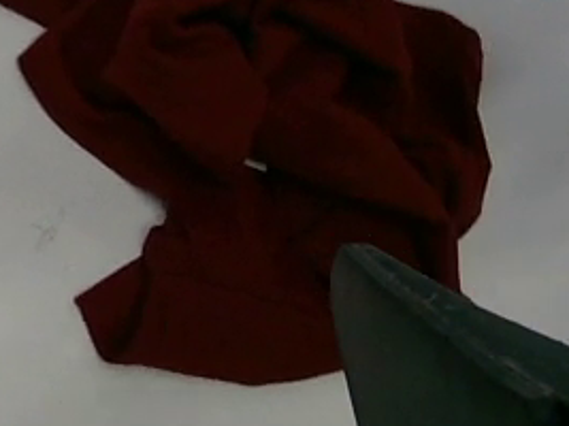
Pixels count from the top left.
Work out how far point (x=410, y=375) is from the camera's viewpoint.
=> 11.8 centimeters
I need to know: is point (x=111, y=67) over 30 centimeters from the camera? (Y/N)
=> Y
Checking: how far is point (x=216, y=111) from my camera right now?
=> 42.4 centimeters
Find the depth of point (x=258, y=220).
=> 48.5 centimeters
